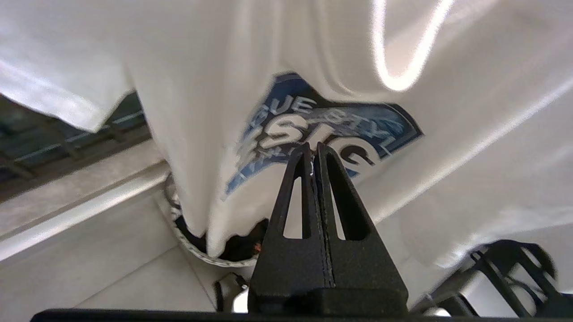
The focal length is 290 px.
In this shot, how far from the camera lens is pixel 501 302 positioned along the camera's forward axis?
0.434 m

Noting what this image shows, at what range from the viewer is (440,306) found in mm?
434

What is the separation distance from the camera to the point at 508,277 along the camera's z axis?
1.477 feet

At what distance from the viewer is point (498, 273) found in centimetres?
44.4

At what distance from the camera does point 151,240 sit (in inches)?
43.27

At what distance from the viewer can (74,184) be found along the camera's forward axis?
0.871 m
